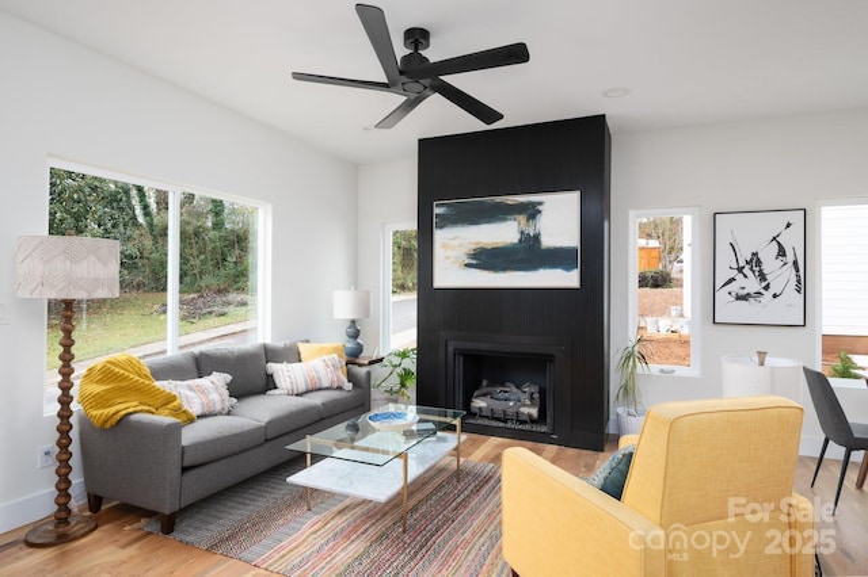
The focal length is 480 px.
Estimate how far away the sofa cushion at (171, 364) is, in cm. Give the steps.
Edge pixels: (150, 370), (196, 364)
True size ≈ 31.9 cm
Size in the image = √((196 − 150)² + (370 − 364)²) = 46 px
Distance from the camera = focal length × true size / size in the image = 480 × 31.9 / 46 = 332.9 cm
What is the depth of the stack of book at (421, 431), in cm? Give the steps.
Edge pixels: (401, 433), (437, 428)
True size ≈ 22.4 cm
Size in the image = √((437 − 401)² + (433 − 428)²) = 36 px
Distance from the camera = focal length × true size / size in the image = 480 × 22.4 / 36 = 298.7 cm
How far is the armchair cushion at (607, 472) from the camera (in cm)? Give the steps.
Edge pixels: (632, 444), (605, 494)
True size ≈ 19.7 cm
Size in the image = √((632 − 605)² + (494 − 444)²) = 57 px
Distance from the camera = focal length × true size / size in the image = 480 × 19.7 / 57 = 165.9 cm
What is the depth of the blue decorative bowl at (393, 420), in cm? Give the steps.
Edge pixels: (367, 420), (418, 420)
True size ≈ 32.1 cm
Size in the image = 418 − 367 = 51 px
Distance from the camera = focal length × true size / size in the image = 480 × 32.1 / 51 = 302.1 cm
